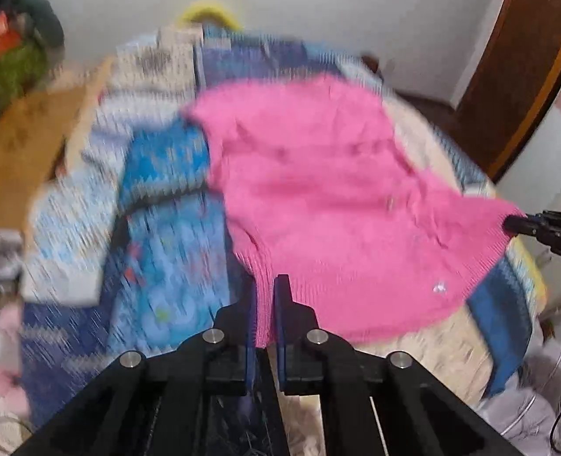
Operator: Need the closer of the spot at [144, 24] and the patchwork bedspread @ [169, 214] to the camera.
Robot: Looks like the patchwork bedspread @ [169, 214].
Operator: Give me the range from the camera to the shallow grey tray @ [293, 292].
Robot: There isn't a shallow grey tray in this view.
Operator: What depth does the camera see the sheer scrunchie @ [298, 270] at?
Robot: I don't see a sheer scrunchie.
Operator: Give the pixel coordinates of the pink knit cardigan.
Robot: [323, 206]
